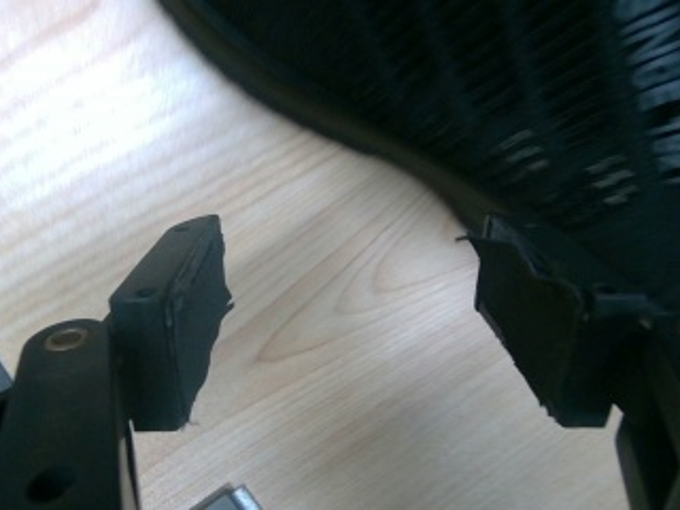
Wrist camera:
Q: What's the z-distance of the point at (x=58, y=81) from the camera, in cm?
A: 14.8 centimeters
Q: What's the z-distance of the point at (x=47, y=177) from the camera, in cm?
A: 14.7 centimeters
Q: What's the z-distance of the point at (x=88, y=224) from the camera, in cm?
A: 14.9 centimeters
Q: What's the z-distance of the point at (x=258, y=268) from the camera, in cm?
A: 15.5 centimeters
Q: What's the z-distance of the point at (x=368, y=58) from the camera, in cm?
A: 13.8 centimeters
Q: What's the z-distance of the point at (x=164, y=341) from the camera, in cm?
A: 7.4 centimeters
